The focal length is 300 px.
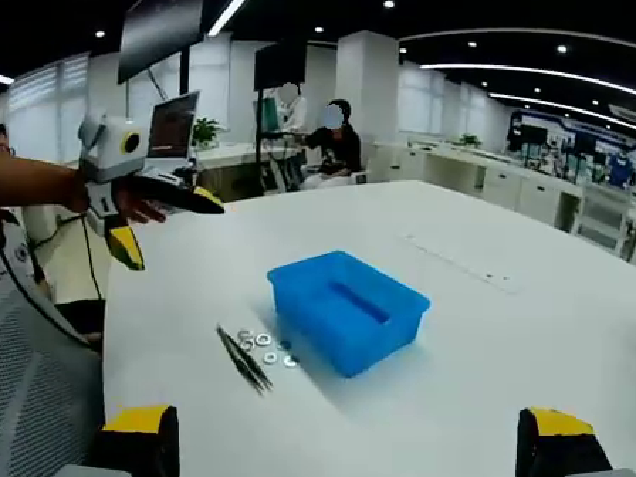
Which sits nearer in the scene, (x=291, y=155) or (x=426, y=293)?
(x=426, y=293)

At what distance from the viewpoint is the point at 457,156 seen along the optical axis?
9.448 feet

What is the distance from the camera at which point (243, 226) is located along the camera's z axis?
2.270ft

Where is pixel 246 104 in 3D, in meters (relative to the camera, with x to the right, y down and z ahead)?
(-1.088, -1.998, 4.066)

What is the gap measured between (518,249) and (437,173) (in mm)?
2872

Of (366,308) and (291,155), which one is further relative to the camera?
(291,155)

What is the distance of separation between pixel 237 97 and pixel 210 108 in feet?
1.383

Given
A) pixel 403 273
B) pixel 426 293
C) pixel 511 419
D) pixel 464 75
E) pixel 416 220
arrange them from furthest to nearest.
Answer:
pixel 464 75, pixel 416 220, pixel 403 273, pixel 426 293, pixel 511 419

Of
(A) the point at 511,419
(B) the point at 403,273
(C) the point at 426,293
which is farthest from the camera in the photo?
(B) the point at 403,273

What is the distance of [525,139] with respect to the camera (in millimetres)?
3800

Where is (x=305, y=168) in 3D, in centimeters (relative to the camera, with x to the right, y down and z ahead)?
(-11.7, -64.0, 268.7)

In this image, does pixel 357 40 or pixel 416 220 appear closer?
pixel 416 220

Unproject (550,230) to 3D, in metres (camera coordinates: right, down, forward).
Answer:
(0.738, -0.051, 0.758)

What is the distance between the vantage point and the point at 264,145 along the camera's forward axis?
2486 mm

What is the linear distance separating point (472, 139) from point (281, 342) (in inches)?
232.18

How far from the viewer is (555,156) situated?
364.5 cm

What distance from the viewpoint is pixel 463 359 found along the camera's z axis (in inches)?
11.24

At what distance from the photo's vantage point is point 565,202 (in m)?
1.920

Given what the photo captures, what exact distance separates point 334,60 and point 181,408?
536.4 cm

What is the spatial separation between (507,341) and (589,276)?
1.345 feet

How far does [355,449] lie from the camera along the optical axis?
196 mm

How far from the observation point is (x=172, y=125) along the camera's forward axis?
0.916m

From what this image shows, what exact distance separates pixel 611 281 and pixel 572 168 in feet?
15.108
